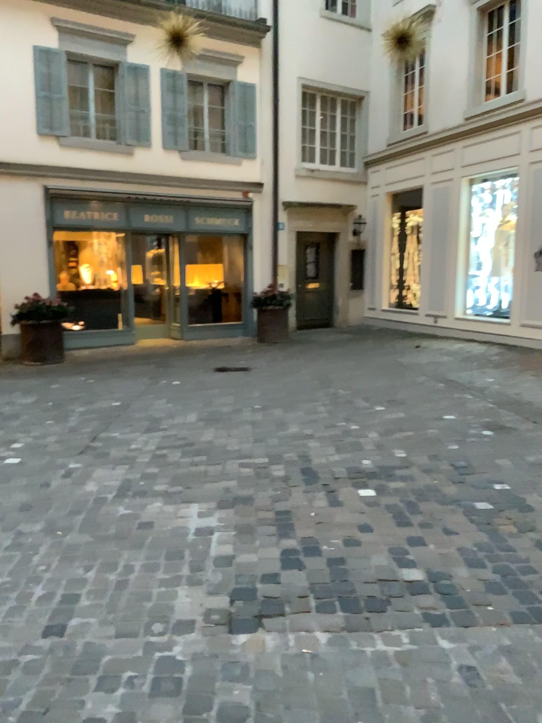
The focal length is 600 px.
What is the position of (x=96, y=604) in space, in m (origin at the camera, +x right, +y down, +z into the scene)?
(-0.70, 1.01, 2.42)

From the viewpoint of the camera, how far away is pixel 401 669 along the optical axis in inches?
80.0

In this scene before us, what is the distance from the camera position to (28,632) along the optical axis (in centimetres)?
225

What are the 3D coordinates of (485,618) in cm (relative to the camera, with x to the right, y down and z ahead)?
(83, 102, 233)

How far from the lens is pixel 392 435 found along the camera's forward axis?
4.65 meters

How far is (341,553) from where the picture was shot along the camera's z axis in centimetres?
284

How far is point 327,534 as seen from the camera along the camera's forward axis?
9.99 ft

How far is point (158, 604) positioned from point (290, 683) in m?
0.69

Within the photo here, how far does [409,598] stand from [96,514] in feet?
5.64

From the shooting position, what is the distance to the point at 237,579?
262 centimetres

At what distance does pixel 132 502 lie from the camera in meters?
3.42

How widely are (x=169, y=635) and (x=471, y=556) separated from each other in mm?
1431

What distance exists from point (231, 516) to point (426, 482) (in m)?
1.24

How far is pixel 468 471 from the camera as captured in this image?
12.6 feet

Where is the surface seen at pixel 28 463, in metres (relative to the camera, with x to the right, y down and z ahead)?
(-1.65, 0.75, 4.12)

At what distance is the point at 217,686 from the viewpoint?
6.41 ft
